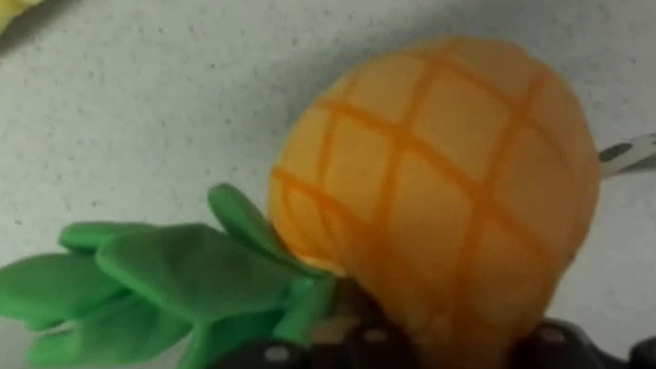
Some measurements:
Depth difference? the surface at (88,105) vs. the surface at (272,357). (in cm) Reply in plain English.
The difference in camera distance, the surface at (88,105) minus the surface at (272,357), is 16.7 cm.
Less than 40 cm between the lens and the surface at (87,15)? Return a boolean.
true
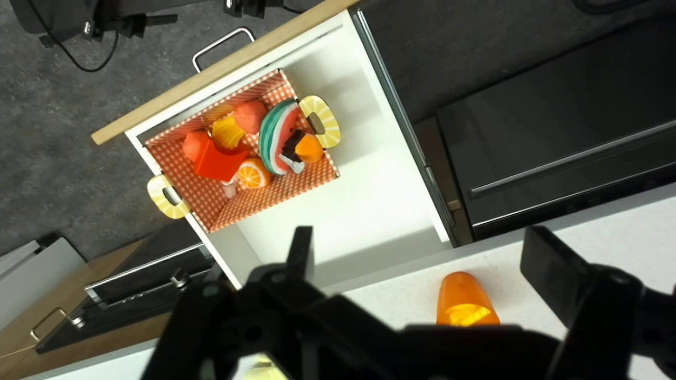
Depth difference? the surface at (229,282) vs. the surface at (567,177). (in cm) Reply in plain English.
The difference in camera distance, the surface at (229,282) minus the surface at (567,177), is 26.6 cm.
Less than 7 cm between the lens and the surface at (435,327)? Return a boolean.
false
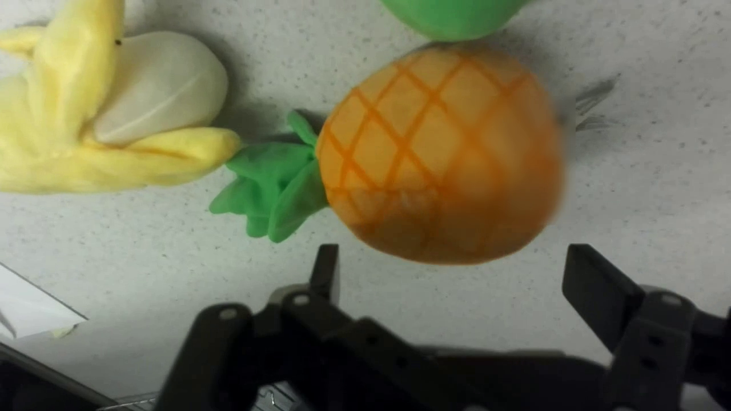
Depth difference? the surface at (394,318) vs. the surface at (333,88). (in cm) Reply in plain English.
The difference in camera distance, the surface at (394,318) minus the surface at (333,88), is 13.5 cm.
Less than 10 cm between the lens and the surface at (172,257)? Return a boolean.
false
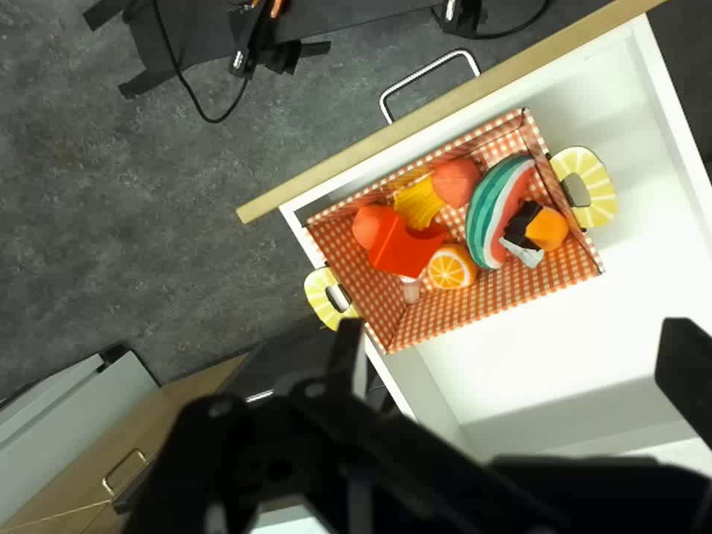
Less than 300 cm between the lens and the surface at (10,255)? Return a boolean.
true
